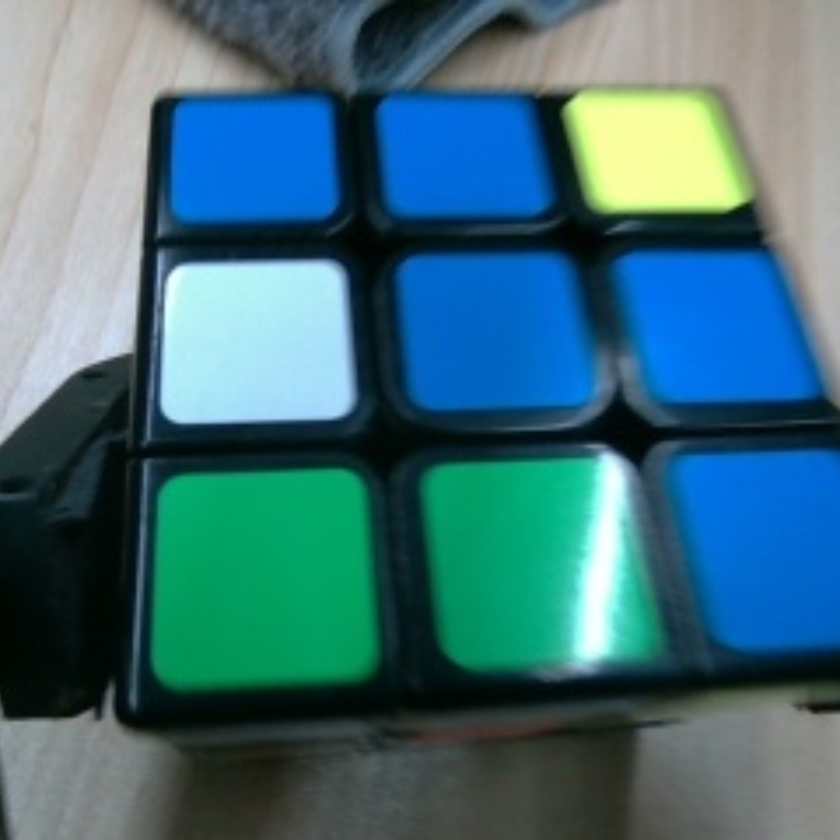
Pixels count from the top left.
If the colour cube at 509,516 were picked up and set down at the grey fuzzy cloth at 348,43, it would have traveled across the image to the left.
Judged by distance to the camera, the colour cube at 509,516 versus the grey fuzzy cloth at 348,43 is closer.
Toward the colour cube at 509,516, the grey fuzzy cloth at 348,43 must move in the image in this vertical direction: down.
